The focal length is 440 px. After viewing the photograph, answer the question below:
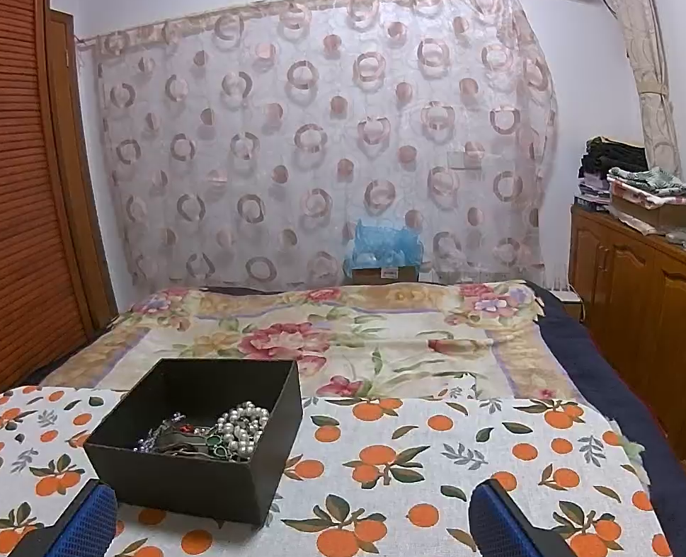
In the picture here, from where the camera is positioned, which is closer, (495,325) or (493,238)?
(495,325)

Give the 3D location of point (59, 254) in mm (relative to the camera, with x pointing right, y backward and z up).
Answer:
(-890, -1186, 116)

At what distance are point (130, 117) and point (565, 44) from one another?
2.264m

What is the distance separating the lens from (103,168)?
83.02 inches

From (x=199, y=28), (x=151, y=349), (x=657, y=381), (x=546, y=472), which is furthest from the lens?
(x=199, y=28)

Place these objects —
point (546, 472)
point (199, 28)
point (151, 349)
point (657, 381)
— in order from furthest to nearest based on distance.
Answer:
point (199, 28) > point (657, 381) > point (151, 349) > point (546, 472)

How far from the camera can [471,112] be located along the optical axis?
6.396ft

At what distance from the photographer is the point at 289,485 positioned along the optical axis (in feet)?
0.929

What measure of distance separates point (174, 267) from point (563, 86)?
2271 millimetres

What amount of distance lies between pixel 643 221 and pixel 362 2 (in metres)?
1.567

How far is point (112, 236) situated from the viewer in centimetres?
220.4

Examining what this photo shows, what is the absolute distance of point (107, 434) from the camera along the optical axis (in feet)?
0.893

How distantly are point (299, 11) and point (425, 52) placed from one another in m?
0.625

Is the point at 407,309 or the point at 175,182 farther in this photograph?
the point at 175,182

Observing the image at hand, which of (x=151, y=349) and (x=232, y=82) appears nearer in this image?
(x=151, y=349)

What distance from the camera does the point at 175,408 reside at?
363 millimetres

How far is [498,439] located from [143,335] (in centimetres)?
115.9

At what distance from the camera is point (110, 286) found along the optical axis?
221.8cm

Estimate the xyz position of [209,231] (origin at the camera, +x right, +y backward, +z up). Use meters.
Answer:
(-0.683, -2.201, 0.258)

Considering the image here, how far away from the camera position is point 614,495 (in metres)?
0.241

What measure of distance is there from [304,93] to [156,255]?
116.0cm

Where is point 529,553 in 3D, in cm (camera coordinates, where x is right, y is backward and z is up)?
(4.0, -7.0, -5.3)

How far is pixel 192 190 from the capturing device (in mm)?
2144
